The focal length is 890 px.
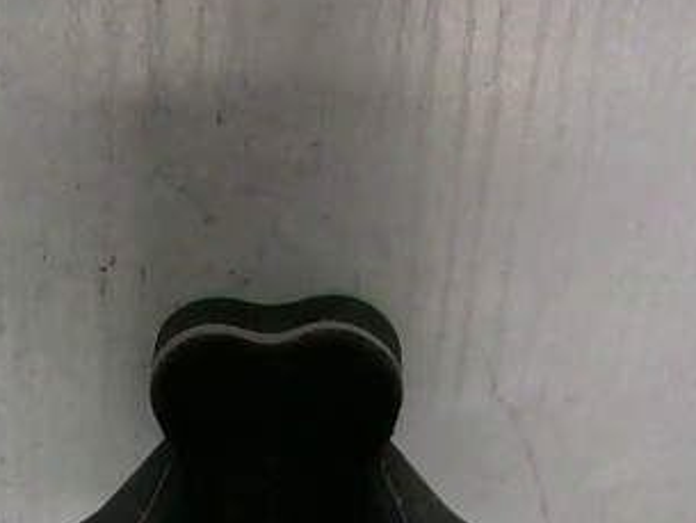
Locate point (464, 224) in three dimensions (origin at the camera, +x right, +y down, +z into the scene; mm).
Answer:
(18, -5, 143)

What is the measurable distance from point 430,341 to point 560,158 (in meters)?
0.035

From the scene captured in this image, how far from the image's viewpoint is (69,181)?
0.450 feet

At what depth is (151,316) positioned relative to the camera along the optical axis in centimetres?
14.4

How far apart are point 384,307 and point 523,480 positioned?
0.139 feet

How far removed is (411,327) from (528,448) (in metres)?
0.032

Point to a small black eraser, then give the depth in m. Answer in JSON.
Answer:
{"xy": [277, 371], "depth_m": 0.137}

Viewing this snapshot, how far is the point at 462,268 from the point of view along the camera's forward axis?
0.476 ft

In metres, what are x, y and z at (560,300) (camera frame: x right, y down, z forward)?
(0.034, 0.007, 0.148)

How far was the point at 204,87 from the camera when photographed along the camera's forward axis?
134 mm

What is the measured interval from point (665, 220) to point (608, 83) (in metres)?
0.024

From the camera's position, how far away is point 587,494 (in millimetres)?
160

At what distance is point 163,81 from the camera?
5.26 inches

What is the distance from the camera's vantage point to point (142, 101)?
0.441 feet

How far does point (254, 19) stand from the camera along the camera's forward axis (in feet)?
0.433
